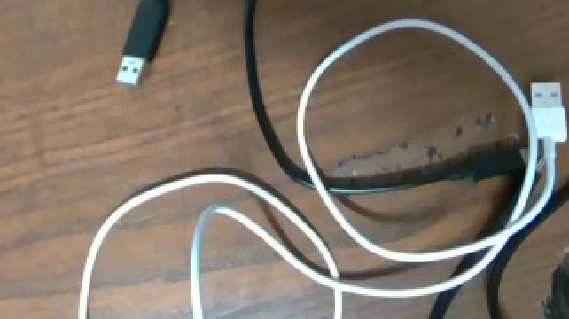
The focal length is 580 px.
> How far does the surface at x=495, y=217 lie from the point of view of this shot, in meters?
0.258 meters
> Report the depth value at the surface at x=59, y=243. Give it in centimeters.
25.9 centimeters
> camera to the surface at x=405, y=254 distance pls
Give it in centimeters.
24.5 centimeters
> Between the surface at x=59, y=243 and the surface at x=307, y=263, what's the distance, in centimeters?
11.3 centimeters
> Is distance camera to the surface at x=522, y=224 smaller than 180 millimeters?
no
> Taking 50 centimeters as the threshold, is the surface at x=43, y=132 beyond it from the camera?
no
